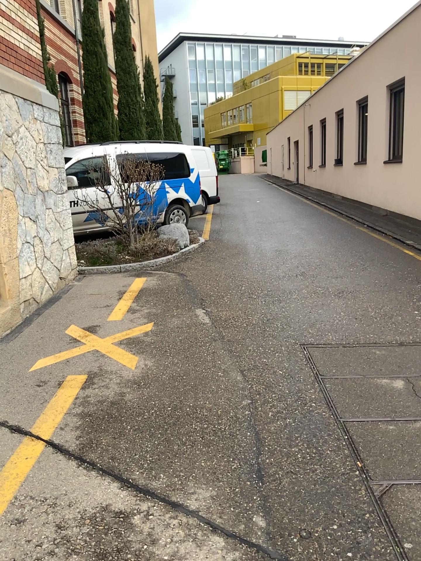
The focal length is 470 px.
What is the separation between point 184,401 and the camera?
9.92 feet

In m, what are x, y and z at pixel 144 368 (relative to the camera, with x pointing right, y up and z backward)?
(-0.49, -0.71, -3.52)

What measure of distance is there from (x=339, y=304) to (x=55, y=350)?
2848 millimetres

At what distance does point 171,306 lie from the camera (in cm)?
497

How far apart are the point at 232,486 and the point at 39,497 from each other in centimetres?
90

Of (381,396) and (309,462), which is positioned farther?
(381,396)

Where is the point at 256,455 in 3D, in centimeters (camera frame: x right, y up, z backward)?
(25, -96, -246)

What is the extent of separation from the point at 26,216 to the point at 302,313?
9.94 ft

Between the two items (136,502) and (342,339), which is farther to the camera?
(342,339)

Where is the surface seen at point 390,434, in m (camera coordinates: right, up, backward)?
(1.01, -0.89, -2.61)

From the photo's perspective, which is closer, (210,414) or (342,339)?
(210,414)

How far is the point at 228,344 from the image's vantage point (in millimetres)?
3947

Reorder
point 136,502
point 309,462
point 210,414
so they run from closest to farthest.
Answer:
point 136,502
point 309,462
point 210,414

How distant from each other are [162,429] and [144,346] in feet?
4.22

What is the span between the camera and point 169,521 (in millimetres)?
2008

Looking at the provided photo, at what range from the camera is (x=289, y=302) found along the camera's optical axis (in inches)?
196

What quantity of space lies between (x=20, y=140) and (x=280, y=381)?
143 inches

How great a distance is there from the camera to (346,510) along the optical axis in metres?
2.06

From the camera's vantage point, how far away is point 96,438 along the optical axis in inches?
103

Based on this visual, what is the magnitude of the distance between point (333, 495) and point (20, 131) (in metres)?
4.48

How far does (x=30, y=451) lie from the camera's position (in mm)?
2441

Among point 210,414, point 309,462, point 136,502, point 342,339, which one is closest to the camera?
point 136,502

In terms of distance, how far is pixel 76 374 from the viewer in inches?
134
